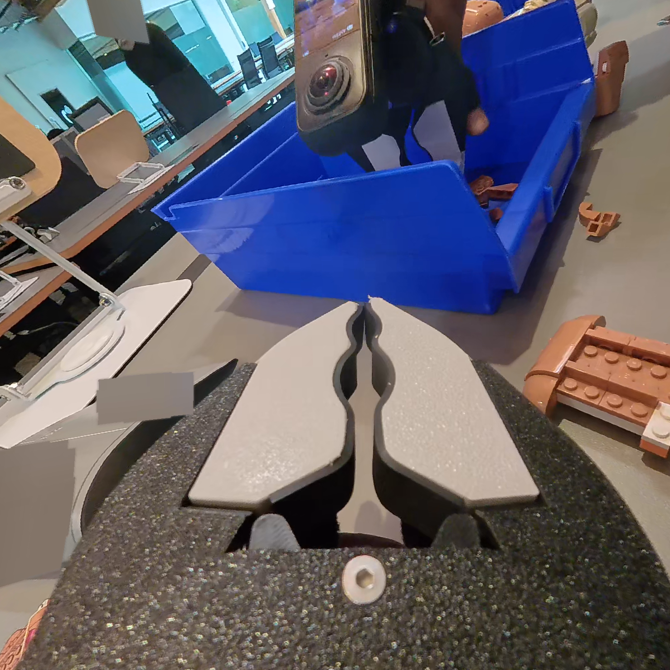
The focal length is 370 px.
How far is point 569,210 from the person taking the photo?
0.24 meters

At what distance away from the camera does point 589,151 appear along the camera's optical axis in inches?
10.86

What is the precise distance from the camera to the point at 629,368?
5.37 inches

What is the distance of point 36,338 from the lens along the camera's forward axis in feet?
4.75

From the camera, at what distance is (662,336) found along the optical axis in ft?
0.51

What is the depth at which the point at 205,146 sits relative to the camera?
199.0 cm

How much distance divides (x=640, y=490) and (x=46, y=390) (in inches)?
19.91

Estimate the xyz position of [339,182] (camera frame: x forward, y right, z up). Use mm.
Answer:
(182, 4, 77)

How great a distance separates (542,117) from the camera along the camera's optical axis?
278mm

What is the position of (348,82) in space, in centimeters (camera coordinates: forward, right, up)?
(16.3, 0.8, 11.4)

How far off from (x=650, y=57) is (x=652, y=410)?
0.43 m

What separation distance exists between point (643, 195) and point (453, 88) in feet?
0.47

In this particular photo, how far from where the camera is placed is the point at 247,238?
28.7 cm

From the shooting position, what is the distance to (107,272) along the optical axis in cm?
188.4

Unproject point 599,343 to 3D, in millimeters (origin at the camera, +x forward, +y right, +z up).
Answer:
(148, 116, -3)

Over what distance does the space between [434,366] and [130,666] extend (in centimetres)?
7.5

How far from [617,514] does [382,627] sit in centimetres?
4.4

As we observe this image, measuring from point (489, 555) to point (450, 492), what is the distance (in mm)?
13
